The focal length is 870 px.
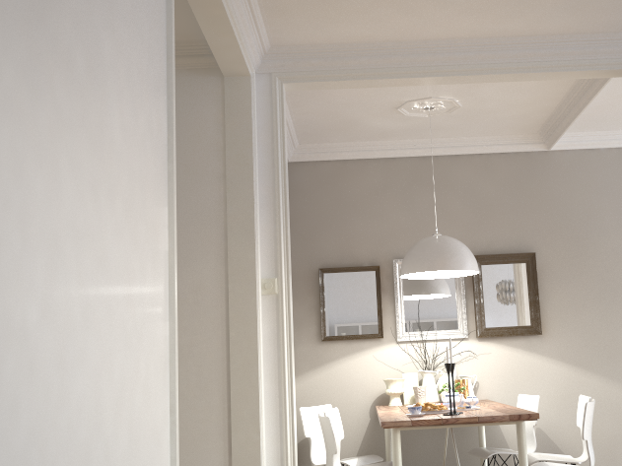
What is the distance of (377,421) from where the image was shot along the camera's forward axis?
6.62m

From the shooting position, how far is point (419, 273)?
6.04 m

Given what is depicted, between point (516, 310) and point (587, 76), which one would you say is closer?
point (587, 76)

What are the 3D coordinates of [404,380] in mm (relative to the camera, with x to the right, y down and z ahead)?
(702, 1107, 6538)

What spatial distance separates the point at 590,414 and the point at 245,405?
1.95 m

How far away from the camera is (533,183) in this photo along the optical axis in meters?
6.82

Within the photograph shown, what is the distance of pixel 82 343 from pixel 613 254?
5731 millimetres

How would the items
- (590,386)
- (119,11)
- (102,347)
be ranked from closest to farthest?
(102,347) → (119,11) → (590,386)

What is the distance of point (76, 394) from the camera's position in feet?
5.45

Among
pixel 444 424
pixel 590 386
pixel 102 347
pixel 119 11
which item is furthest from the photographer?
pixel 590 386

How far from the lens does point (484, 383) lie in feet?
21.7

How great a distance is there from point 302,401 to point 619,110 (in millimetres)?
3204

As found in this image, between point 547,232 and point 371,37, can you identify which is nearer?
point 371,37

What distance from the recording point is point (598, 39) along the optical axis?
470cm

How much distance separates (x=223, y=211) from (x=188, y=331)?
0.64m

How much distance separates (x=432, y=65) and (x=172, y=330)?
283cm

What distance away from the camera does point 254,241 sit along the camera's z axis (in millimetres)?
4581

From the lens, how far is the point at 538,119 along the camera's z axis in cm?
637

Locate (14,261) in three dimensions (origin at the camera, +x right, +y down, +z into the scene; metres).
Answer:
(-0.46, 0.04, 1.39)

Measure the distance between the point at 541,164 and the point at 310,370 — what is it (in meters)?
2.44

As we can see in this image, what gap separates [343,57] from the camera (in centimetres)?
481

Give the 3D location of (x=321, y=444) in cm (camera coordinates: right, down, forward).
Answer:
(8, 151, 628)

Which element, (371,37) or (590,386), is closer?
(371,37)
